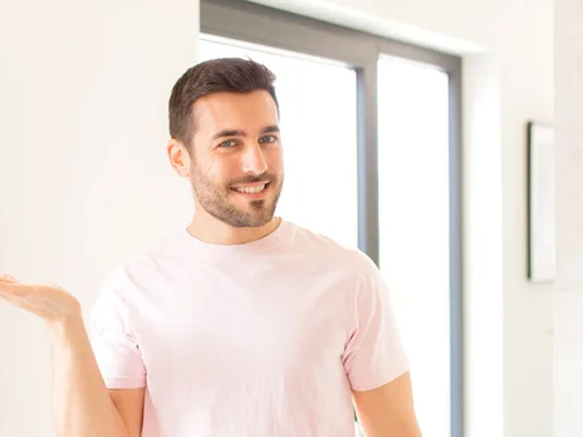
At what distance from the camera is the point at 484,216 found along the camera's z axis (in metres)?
3.22

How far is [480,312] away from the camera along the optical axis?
127 inches

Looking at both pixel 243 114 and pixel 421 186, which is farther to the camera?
pixel 421 186

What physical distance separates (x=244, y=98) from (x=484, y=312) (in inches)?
85.0

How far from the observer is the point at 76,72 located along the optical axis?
166 centimetres

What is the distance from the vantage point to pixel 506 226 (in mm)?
3192

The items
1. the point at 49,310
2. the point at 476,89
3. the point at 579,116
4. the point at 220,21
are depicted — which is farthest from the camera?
the point at 476,89

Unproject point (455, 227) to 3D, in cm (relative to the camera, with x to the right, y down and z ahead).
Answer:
(63, 4, 326)

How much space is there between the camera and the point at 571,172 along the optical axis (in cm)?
153

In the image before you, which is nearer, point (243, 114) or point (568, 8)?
point (243, 114)

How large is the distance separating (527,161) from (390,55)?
2.59ft

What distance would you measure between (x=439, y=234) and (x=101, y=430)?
7.38ft

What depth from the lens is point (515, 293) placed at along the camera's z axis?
324 cm

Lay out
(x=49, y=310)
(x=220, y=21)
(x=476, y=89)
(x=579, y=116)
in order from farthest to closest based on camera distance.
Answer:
(x=476, y=89), (x=220, y=21), (x=579, y=116), (x=49, y=310)

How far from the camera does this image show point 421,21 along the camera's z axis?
2.75 metres

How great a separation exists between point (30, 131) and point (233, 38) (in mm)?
782

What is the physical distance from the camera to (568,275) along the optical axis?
5.04 ft

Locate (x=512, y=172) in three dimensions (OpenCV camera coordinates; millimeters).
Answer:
(835, -174, 3216)

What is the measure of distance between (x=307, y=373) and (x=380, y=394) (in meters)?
0.14

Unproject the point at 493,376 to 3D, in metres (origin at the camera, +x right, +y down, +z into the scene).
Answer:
(0.76, 0.59, 3.20)

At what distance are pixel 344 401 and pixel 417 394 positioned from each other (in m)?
2.04

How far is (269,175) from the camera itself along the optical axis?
1.26m

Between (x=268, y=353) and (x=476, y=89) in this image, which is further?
(x=476, y=89)
